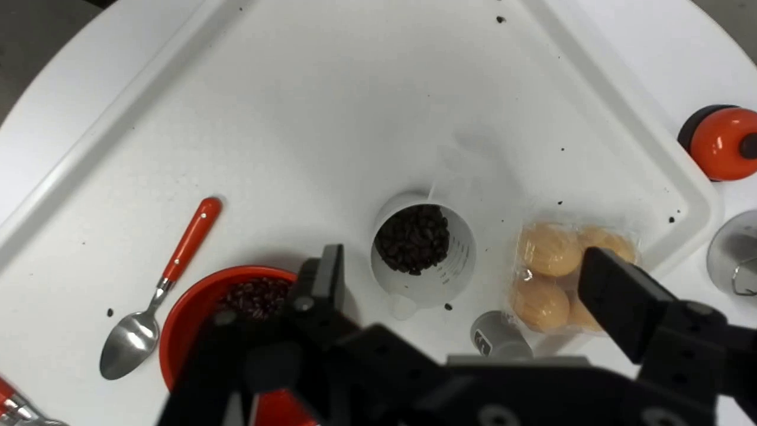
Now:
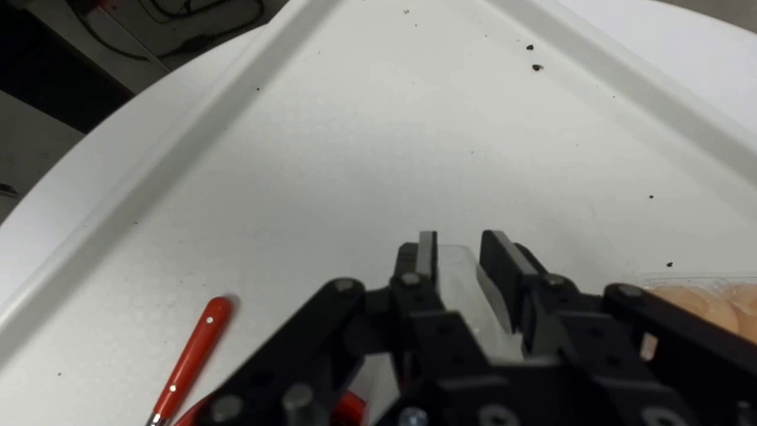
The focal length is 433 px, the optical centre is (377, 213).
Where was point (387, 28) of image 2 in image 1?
out of view
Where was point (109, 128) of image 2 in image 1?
[95, 30]
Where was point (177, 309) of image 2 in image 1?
[175, 202]
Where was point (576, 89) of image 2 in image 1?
[529, 45]
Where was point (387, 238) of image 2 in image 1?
[349, 162]
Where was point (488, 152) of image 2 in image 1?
[442, 96]
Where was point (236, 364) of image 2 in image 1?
[225, 247]
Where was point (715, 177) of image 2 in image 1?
[617, 137]
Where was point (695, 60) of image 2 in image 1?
[637, 28]
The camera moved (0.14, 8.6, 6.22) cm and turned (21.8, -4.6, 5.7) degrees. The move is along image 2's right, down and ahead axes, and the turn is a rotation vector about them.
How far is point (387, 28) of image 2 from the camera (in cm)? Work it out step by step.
In image 1: out of view, so can't triangulate
Depth by eye: about 35.4 cm
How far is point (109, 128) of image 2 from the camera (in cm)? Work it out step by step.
In image 1: (95, 30)
Lens distortion: small
Corrected for the turn = (95, 30) rotated by (-21.8, 4.6, -5.7) degrees = (152, 232)
Shift in y = 232 - 128 = 104 px
Pixels from centre = 232 - 213 = 19 px
Depth = (focal length * move down - pixels from centre * move ahead) / shift = (433 * 8.6 - 19 * 6.22) / 104 = (3723.8 - 118.18) / 104 = 3605.62 / 104 = 34.7 cm
